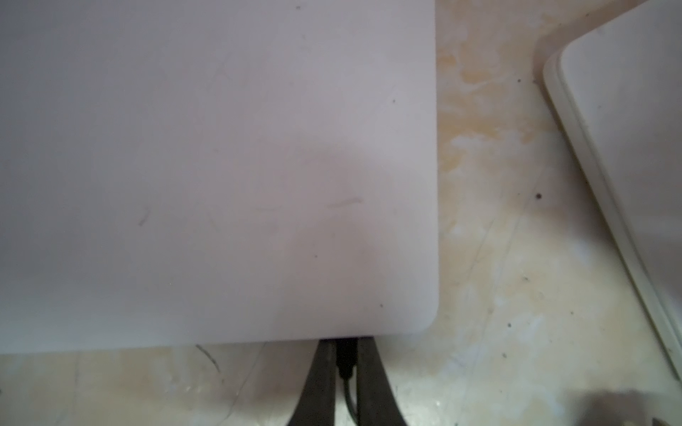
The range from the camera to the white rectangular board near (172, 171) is 7.8 centimeters.
